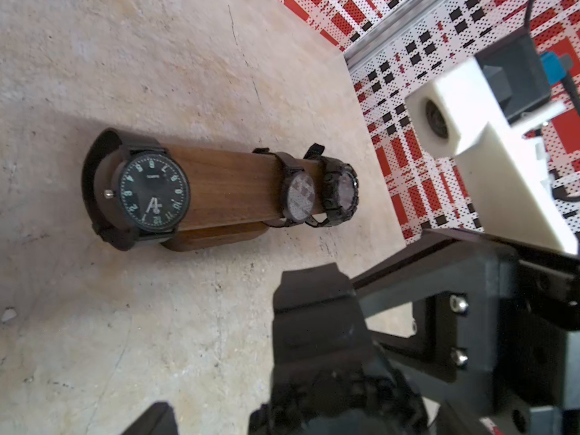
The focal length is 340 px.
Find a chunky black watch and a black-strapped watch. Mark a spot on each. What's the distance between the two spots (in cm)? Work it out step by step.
Chunky black watch: at (297, 190), depth: about 27.6 cm
Black-strapped watch: at (137, 196), depth: about 17.1 cm
Gap across the image: about 8.1 cm
Depth gap = 27.6 - 17.1 = 10.5 cm
Total distance = sqrt(gap across the image^2 + depth gap^2) = sqrt(8.1^2 + 10.5^2) = 13.3 cm
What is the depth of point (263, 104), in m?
0.451
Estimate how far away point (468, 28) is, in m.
0.693
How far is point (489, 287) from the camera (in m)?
0.132
